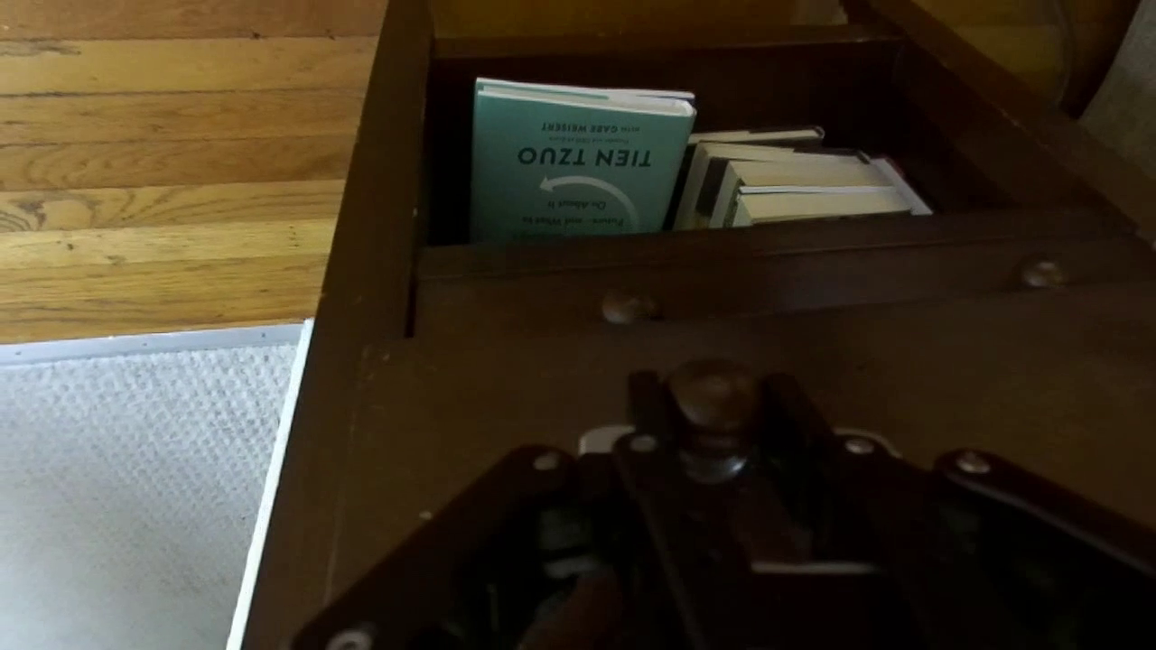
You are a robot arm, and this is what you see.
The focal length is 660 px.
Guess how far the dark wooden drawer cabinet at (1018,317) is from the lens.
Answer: 20.8 centimeters
